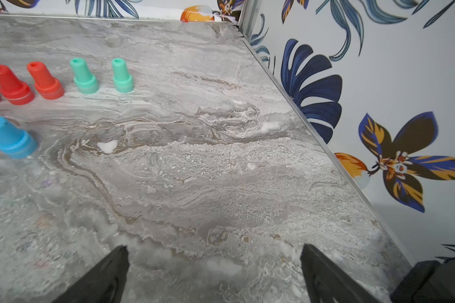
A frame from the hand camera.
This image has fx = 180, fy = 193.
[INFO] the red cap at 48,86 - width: 2.5 cm
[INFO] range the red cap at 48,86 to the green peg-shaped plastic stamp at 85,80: 4.1 cm
